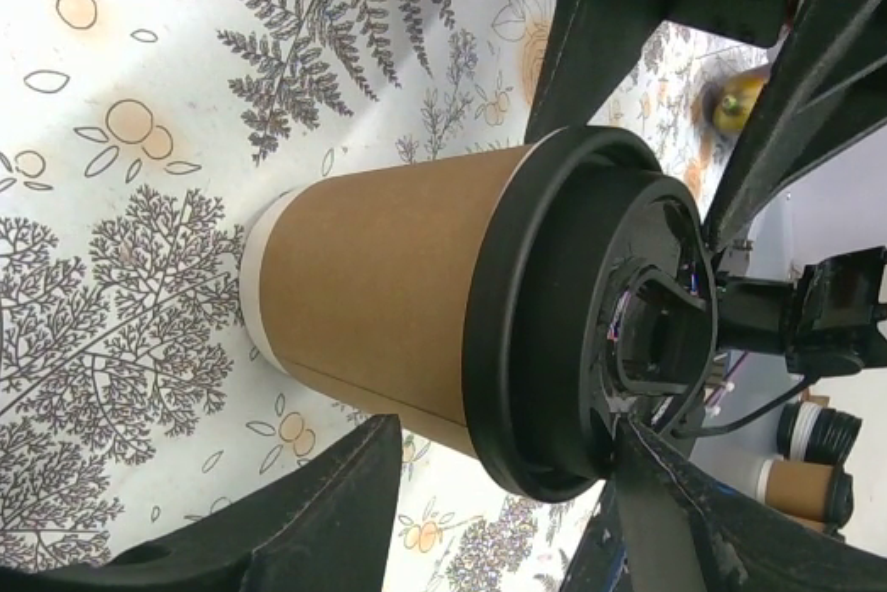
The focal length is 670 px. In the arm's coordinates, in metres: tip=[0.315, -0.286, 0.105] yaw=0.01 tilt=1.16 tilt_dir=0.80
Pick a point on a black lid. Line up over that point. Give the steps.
Black lid: pixel (587, 328)
Going straight down, the gripper lands at: (506, 432)
Offset right in the image ≈ -0.009 m, after correcting for the viewing angle (in raw pixels, the point is right of the landing spot)
Offset up in the image ≈ 0.026 m
Image right, in the arm's axes = (cos(yaw), sin(yaw)) = (cos(0.01), sin(0.01)) = (1.000, 0.010)
Image up, in the arm's axes = (-sin(yaw), cos(yaw)) = (-0.010, 1.000)
Move = offset right × image right + offset up × image up = -0.009 × (1.000, 0.010) + 0.026 × (-0.010, 1.000) = (-0.009, 0.026) m
Target = tip + move = (0.315, -0.286) + (-0.009, 0.026) = (0.306, -0.260) m
Distance to move = √((-0.009)² + 0.026²) = 0.028 m
Lined up before moving (within 0.02 m)? 0.028 ≥ 0.02, so no
